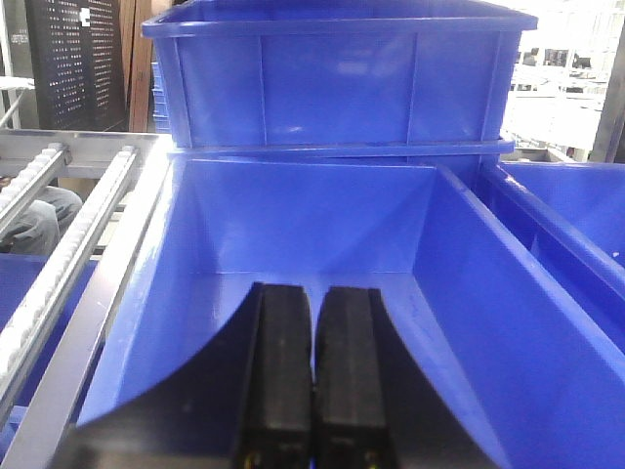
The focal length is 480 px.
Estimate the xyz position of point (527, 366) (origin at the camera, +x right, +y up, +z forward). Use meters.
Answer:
(0.193, -0.131, 0.411)

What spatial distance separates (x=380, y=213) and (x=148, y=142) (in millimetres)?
607

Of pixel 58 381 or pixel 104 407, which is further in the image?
pixel 58 381

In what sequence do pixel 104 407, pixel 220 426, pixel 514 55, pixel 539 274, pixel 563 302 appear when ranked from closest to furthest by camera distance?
pixel 220 426, pixel 104 407, pixel 563 302, pixel 539 274, pixel 514 55

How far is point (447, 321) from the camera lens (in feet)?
1.856

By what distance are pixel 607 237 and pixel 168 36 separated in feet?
2.319

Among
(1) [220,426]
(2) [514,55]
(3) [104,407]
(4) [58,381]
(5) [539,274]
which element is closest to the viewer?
(1) [220,426]

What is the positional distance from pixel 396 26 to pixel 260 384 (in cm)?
54.3

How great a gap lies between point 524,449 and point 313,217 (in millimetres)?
337

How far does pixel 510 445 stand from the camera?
43.0cm

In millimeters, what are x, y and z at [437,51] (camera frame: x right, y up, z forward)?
(165, 194, 581)

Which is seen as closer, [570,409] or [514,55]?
[570,409]

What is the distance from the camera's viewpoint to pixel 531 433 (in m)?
0.401

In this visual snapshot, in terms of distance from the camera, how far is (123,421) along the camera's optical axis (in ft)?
0.216

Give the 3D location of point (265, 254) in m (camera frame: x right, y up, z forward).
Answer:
(-0.046, -0.056, 0.643)

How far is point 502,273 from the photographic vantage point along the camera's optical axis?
45.4 cm

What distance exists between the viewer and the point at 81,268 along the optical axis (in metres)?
0.686

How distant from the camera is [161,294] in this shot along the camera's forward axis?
1.380 feet

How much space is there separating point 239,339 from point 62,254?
2.218 feet

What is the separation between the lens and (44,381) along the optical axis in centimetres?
35.7

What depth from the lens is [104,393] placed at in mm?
286

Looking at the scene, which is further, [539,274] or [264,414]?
[539,274]

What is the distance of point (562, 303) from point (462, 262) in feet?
0.521
